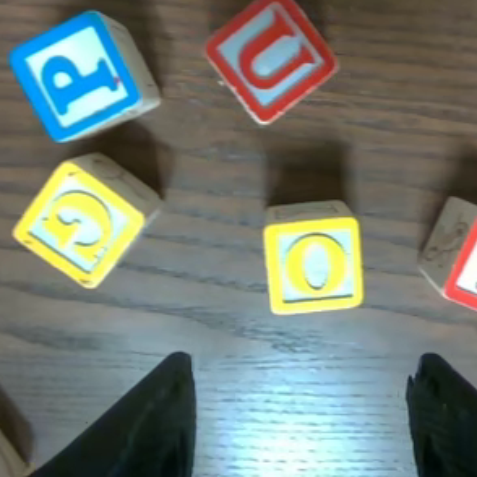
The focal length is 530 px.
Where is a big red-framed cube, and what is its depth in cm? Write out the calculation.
Pixel: (268, 51)
Endpoints: (239, 15), (304, 98)
Apparent span = sqrt((304 - 239)^2 + (98 - 15)^2) = 105 px
Real span: about 3.0 cm
Distance = focal length * real span / apparent span = 530 * 3.0 / 105 = 15.1 cm
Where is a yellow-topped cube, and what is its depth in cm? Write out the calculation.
Pixel: (312, 236)
Endpoints: (267, 261), (361, 252)
Apparent span = sqrt((361 - 267)^2 + (261 - 252)^2) = 94 px
Real span: about 2.9 cm
Distance = focal length * real span / apparent span = 530 * 2.9 / 94 = 16.4 cm
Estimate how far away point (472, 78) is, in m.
0.188
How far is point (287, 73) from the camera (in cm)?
15.6
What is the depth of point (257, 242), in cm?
19.5
